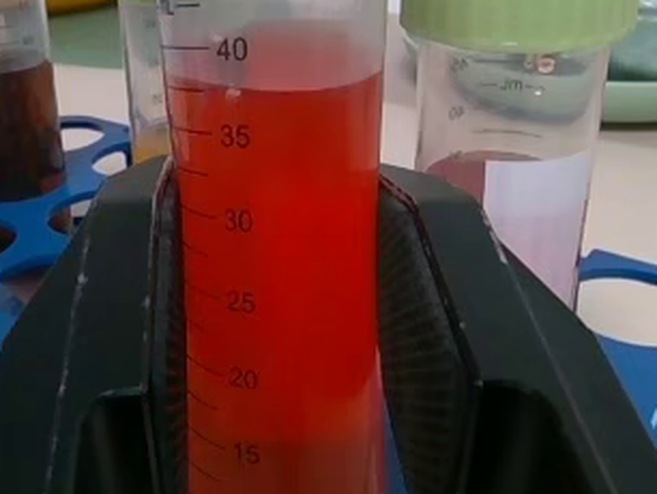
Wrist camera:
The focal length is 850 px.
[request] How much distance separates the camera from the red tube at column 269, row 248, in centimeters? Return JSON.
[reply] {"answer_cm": 9.3}
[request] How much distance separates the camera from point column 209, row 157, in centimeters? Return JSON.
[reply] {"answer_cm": 9.0}
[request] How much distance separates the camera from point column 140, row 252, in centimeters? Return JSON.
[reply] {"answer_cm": 7.7}
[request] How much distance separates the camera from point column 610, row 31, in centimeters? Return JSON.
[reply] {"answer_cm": 11.3}
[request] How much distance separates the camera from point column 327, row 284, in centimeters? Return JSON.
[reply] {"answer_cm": 9.7}
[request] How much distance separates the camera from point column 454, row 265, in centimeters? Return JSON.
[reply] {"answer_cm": 8.2}
